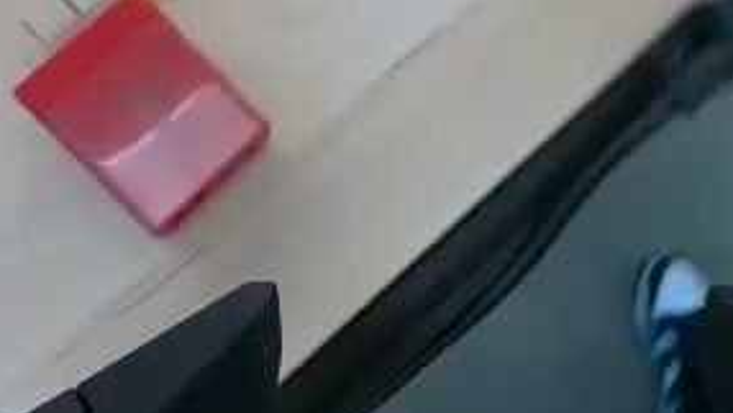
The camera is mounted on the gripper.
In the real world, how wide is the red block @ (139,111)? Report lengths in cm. 5.5 cm
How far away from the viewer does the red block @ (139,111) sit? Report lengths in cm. 22.6 cm
